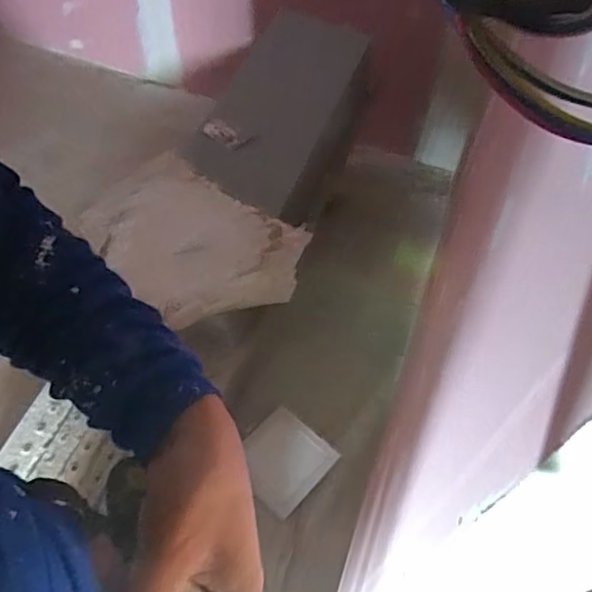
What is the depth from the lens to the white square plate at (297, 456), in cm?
137.1
